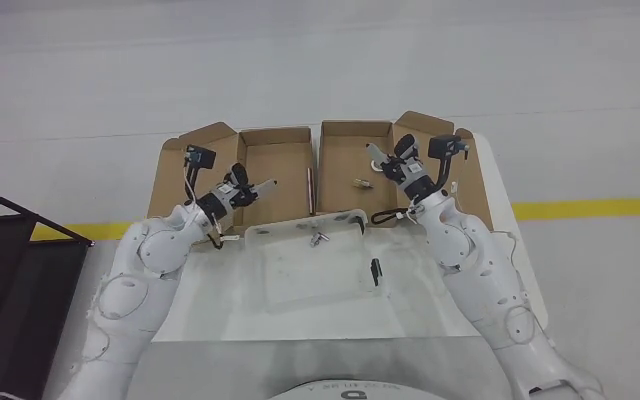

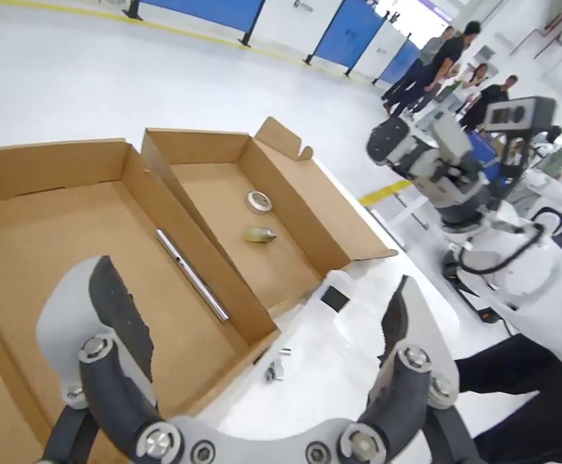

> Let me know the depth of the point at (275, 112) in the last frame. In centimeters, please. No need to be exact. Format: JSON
{"value_cm": 272}
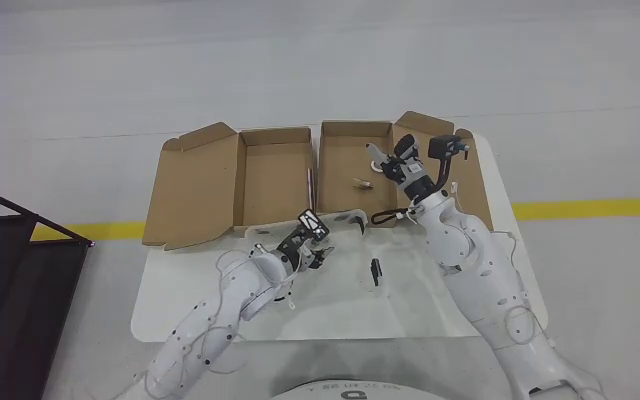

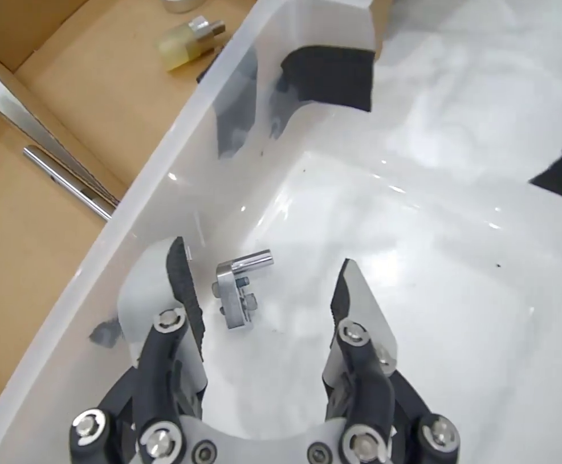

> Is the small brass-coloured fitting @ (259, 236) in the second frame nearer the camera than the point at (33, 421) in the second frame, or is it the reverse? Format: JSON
{"value": "point at (33, 421) in the second frame"}
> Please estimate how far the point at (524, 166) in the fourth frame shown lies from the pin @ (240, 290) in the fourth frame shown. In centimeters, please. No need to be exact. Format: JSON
{"value_cm": 20}
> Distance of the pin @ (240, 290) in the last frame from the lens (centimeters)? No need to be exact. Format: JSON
{"value_cm": 16}
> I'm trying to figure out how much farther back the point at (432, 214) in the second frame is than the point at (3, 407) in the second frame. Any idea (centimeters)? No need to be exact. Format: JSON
{"value_cm": 314}
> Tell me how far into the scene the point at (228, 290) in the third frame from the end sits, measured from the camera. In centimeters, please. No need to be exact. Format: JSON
{"value_cm": 32}
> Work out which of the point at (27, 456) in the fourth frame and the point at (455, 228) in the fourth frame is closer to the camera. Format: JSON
{"value": "point at (27, 456) in the fourth frame"}
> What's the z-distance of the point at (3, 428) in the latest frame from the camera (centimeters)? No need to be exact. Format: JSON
{"value_cm": 7}
